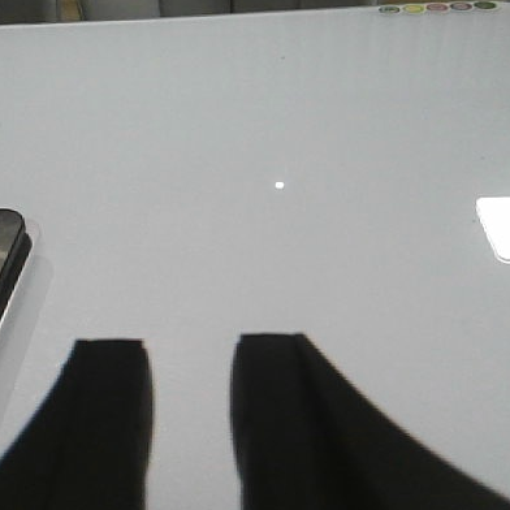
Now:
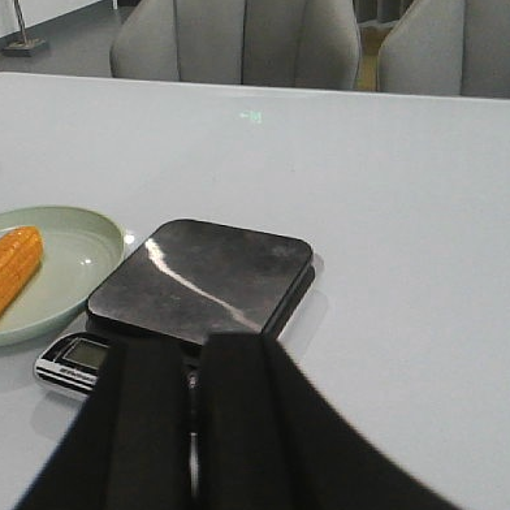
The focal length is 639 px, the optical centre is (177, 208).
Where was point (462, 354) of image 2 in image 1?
[179, 289]
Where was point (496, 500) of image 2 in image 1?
[220, 428]
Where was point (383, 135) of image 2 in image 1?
[86, 69]
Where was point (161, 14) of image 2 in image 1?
out of view
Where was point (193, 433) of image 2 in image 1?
on the gripper
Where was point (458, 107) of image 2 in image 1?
[153, 29]
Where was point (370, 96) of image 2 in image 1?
[69, 27]
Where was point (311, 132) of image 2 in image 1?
[14, 74]
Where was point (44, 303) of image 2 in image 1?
out of view
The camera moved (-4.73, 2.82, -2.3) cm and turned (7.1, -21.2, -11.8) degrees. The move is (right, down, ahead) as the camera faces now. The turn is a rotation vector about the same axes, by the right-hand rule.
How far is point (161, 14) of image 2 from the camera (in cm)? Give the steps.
Match in image 1: out of view, so can't triangulate
Estimated depth ≈ 126.5 cm
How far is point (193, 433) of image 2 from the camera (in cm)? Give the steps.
Match in image 1: it moves with the camera, so can't triangulate
Estimated depth ≈ 8.9 cm
